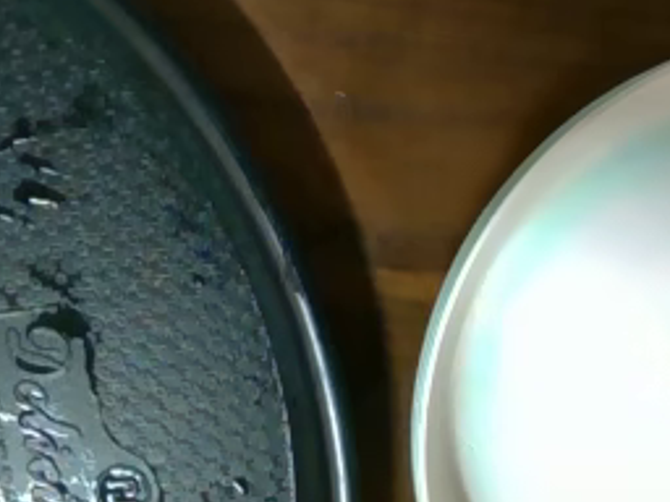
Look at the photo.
[request] What depth would a depth sensor at the camera report for the spot at pixel (540, 307)? In millimeters, please.
[reply] roughly 211 mm
[request] What is the depth value of the spot at pixel (132, 262)? In millimeters, please.
[reply] roughly 211 mm
[request] what is distance of the spot at pixel (624, 471) to the camera
In millimeters, please.
[reply] roughly 216 mm
[request] Could you estimate how far the spot at pixel (17, 24) is from the camera? In millimeters, please.
[reply] roughly 204 mm
[request] How far does the camera sit from the spot at pixel (92, 322)? In millimeters, please.
[reply] roughly 213 mm
[request] How far is the spot at pixel (17, 24) away from the spot at pixel (92, 322)? In millimeters, please.
[reply] roughly 76 mm
